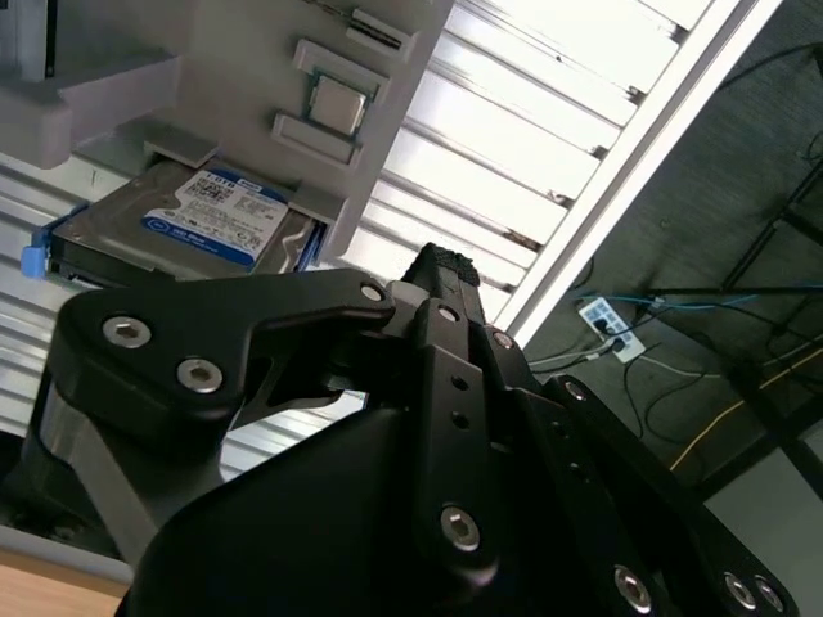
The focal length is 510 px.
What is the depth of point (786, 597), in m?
0.08
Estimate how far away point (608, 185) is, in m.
0.36
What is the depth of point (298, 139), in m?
0.34
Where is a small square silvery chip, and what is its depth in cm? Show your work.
Pixel: (338, 106)
Edge pixels: (311, 95), (362, 117)
Size in the image = sqrt((362 - 311)^2 + (117 - 95)^2) = 56 px
Physical size: about 3.4 cm
Distance = focal length * physical size / size in the image = 510 * 3.4 / 56 = 31.0 cm
